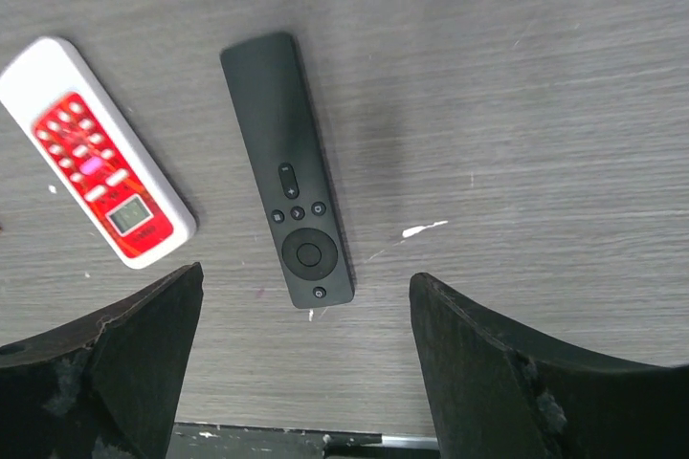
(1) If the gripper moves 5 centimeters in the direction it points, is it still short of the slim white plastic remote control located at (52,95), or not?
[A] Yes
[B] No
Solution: A
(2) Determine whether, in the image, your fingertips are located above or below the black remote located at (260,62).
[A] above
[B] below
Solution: B
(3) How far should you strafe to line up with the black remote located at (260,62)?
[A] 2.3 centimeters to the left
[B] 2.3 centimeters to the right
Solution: A
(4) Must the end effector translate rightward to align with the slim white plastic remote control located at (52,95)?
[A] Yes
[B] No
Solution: B
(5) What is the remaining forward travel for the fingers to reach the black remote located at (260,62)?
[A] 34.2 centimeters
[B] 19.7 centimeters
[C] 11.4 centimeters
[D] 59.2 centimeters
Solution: C
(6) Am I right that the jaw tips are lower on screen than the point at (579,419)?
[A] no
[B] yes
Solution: A
